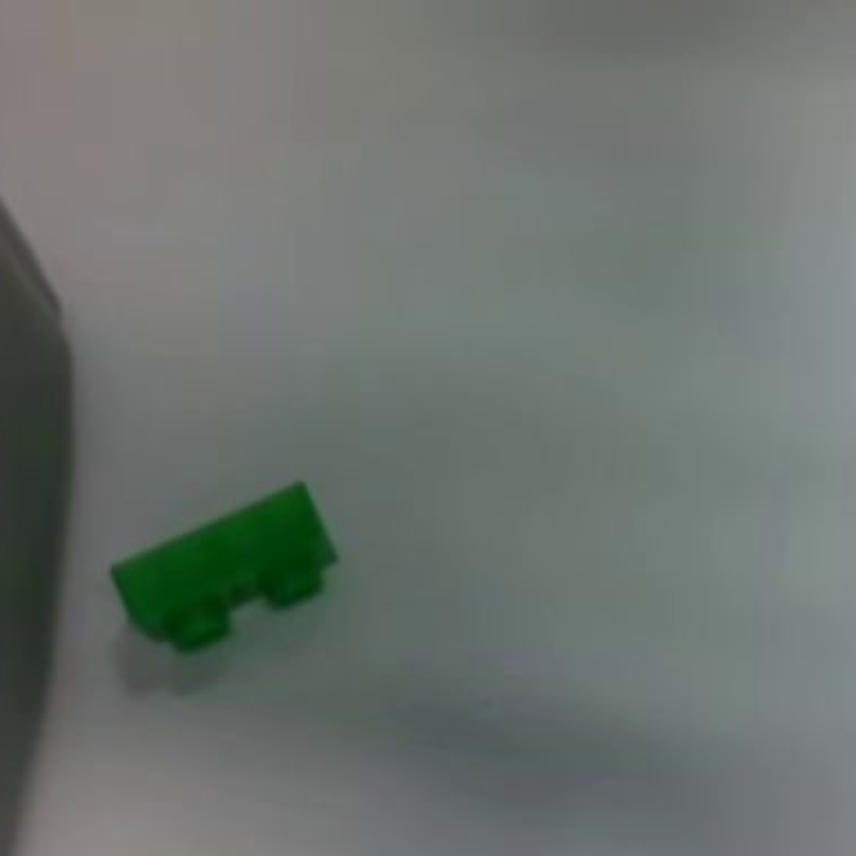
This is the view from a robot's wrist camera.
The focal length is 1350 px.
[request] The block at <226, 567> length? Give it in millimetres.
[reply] 31 millimetres
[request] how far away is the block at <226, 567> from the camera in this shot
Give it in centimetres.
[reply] 20.0 centimetres
